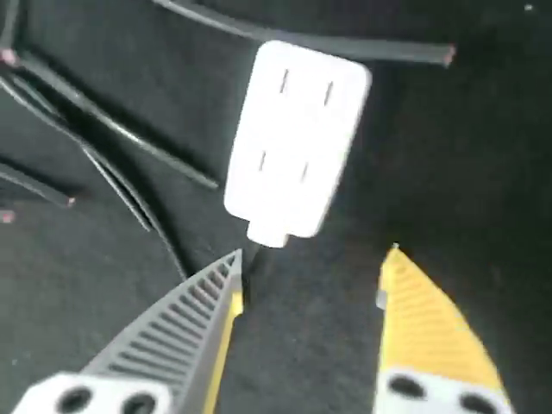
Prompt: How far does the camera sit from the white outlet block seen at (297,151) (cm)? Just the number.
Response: 12.0

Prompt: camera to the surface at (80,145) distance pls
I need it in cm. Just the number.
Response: 13.9

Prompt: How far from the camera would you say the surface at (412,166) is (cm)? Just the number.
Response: 12.1

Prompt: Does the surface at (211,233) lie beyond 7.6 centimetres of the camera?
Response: Yes.

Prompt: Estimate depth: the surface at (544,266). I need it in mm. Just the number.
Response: 120

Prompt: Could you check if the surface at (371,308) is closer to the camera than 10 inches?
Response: Yes.

